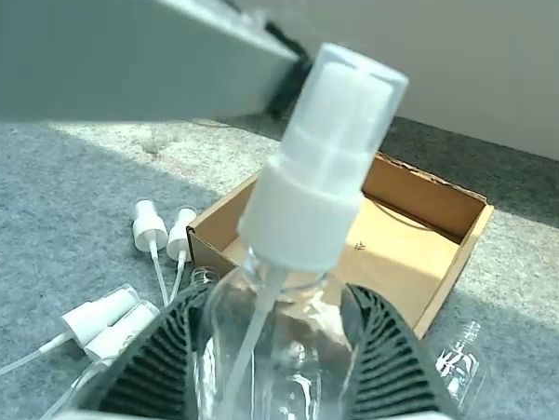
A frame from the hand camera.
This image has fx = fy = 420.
please estimate depth for the spot at pixel (x=517, y=164)
A: 40.1 centimetres
B: 10.2 centimetres
C: 20.3 centimetres
A: 40.1 centimetres
ok so the spot at pixel (x=514, y=342) and the spot at pixel (x=285, y=101), which one is further away from the camera in this shot
A: the spot at pixel (x=285, y=101)
B: the spot at pixel (x=514, y=342)
B: the spot at pixel (x=514, y=342)
what depth is the spot at pixel (x=352, y=185) at
A: 23.4 centimetres
B: 13.6 centimetres
C: 8.0 centimetres
C: 8.0 centimetres
Distance of the spot at pixel (x=72, y=367) from the lens?
A: 78.5 centimetres
B: 24.5 centimetres
C: 36.1 centimetres
D: 53.3 centimetres
B: 24.5 centimetres
Camera distance of the spot at pixel (x=203, y=345)?
A: 2.9 centimetres
B: 10.0 centimetres
C: 5.4 centimetres
B: 10.0 centimetres
What is the depth value of the spot at pixel (x=192, y=359)?
A: 4.2 centimetres
B: 2.8 centimetres
C: 9.6 centimetres
D: 6.4 centimetres
C: 9.6 centimetres
